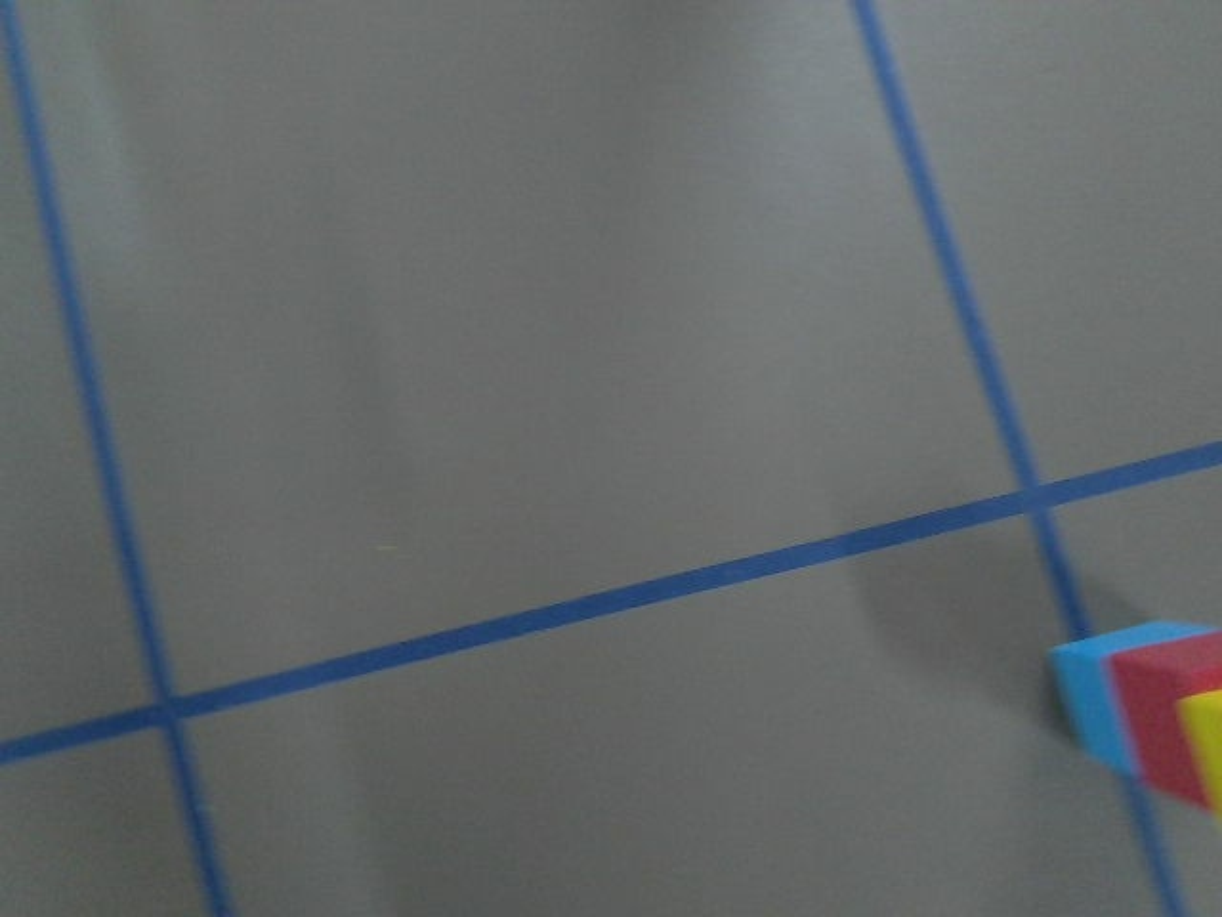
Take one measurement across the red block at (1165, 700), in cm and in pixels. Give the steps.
True size: about 5.6 cm
Endpoints: (1165, 642), (1165, 789)
Size in pixels = 789 - 642 = 147 px
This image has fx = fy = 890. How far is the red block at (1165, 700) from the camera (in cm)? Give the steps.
Depth = focal length * true size / size in pixels = 890 * 5.6 / 147 = 33.9 cm
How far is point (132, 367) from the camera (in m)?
0.45
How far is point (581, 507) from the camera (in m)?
0.42
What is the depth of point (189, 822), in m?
0.43
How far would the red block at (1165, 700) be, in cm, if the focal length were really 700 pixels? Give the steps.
Depth = focal length * true size / size in pixels = 700 * 5.6 / 147 = 26.7 cm
